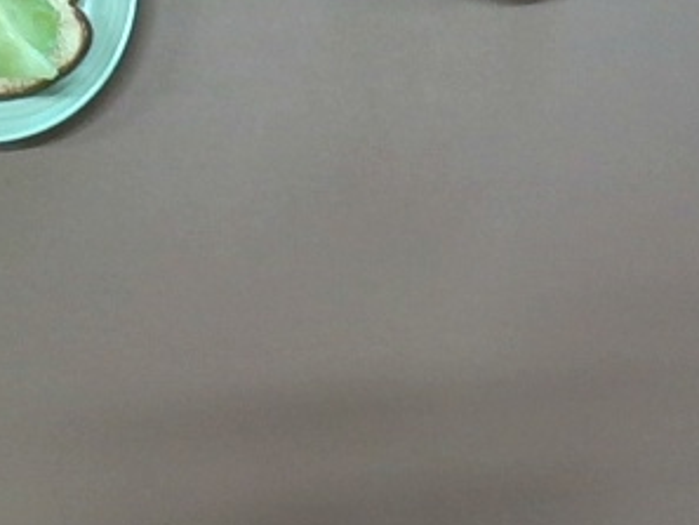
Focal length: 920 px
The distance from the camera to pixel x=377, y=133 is 60 centimetres.
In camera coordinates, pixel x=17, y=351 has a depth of 61 centimetres.
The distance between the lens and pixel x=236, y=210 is 60 centimetres.
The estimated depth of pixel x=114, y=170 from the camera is 60 centimetres.
